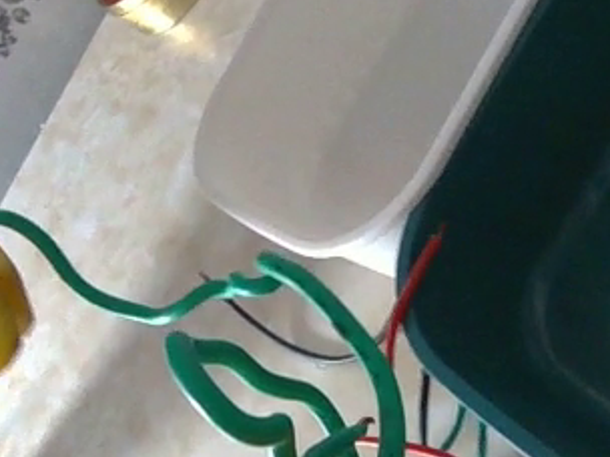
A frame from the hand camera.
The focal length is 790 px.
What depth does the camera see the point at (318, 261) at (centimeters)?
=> 38.1 cm
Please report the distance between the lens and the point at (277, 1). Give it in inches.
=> 15.0 in
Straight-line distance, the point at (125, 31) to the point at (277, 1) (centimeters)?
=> 31.3 cm
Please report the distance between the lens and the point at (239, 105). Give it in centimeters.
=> 38.1 cm
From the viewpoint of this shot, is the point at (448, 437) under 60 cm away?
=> yep
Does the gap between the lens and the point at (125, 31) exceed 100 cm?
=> nope
